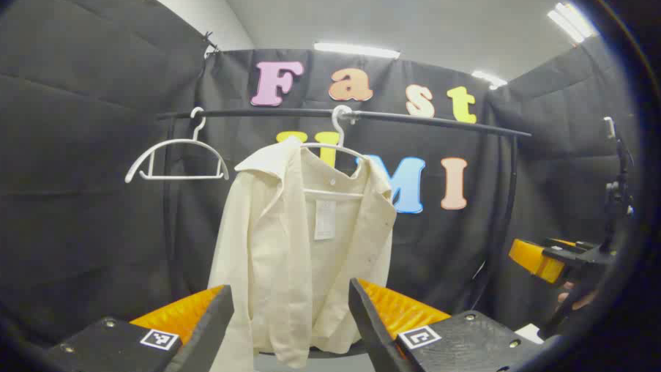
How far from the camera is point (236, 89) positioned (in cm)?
118.1

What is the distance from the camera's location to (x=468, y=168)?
1.093m

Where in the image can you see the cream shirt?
(299, 246)

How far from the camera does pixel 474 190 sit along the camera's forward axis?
1111 millimetres

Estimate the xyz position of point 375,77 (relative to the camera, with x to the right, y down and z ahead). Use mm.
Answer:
(289, -698, 1204)

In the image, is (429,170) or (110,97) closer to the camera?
(110,97)

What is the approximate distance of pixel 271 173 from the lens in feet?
1.187

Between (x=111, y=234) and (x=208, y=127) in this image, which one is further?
(x=208, y=127)

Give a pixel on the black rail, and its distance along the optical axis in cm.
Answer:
(406, 119), 51.7 cm

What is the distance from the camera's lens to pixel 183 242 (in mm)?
1109

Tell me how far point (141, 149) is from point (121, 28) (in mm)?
683

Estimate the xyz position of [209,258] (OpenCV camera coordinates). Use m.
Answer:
(-0.660, 0.486, 1.138)

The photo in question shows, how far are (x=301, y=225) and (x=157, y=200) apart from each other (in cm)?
89.3

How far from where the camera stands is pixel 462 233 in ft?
3.835

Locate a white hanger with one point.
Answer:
(340, 110)

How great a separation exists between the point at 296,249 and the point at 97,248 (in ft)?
2.752

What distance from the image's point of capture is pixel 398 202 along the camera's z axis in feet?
3.772

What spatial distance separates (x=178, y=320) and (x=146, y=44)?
129.8 centimetres

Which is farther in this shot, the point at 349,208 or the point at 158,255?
the point at 158,255

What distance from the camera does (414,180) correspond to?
1142mm
